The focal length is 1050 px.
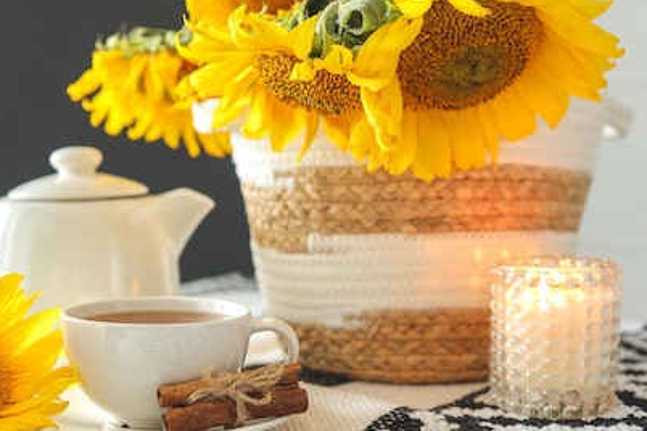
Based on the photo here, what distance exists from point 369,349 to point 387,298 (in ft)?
0.16

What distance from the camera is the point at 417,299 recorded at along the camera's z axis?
2.76 feet

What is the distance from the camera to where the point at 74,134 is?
1.74 meters

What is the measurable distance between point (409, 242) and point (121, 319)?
0.25m

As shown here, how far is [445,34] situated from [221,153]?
354mm

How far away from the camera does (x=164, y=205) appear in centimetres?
88

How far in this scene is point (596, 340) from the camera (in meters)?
0.74

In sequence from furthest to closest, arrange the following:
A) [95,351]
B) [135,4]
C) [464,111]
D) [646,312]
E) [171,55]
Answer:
1. [646,312]
2. [135,4]
3. [171,55]
4. [464,111]
5. [95,351]

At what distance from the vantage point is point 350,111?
734 mm

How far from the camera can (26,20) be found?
5.43 feet

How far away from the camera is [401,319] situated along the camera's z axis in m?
0.85

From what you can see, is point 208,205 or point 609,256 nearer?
point 208,205

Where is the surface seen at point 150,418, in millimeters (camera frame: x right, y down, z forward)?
(-109, 128, 657)

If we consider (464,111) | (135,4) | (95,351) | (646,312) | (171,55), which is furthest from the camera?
(646,312)

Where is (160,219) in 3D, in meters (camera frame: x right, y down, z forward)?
(-0.14, 0.00, 0.87)

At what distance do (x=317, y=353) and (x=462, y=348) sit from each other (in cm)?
12

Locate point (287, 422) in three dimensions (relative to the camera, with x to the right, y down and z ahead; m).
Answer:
(-0.02, 0.14, 0.71)

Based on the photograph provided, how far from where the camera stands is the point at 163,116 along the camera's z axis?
0.97m

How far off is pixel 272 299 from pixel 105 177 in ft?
0.59

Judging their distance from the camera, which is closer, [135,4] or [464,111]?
[464,111]

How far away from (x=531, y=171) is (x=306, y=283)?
8.1 inches

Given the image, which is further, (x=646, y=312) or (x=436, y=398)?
(x=646, y=312)

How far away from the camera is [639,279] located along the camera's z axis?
217 cm
